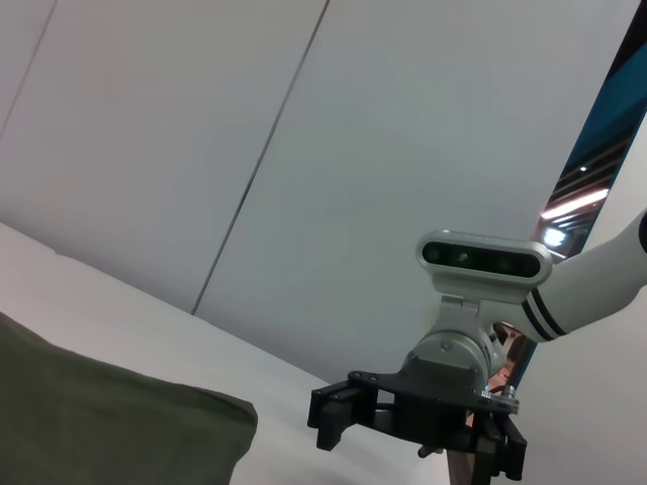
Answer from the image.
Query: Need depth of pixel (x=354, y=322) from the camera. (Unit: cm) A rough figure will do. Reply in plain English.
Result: Relative to the camera, pixel (x=354, y=322) sits at a depth of 83 cm.
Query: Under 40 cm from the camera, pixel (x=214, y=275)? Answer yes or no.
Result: no
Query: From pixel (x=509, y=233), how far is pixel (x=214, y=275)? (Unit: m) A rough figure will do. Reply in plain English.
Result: The Euclidean distance from pixel (x=509, y=233) to pixel (x=214, y=275) measures 0.40 m.
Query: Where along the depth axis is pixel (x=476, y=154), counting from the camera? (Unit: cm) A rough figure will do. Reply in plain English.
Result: In camera coordinates, pixel (x=476, y=154) has a depth of 82 cm.
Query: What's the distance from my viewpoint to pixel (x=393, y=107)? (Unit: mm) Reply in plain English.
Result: Pixel (x=393, y=107) has a depth from the camera of 828 mm.
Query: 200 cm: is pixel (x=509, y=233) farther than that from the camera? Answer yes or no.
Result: no
